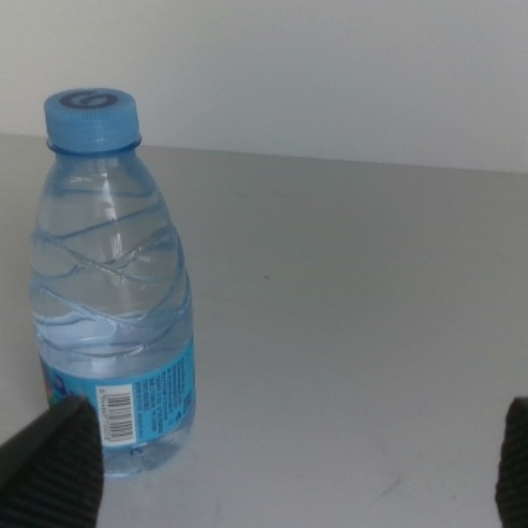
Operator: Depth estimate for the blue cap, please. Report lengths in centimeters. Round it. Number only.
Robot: 22
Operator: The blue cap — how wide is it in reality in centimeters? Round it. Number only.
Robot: 3
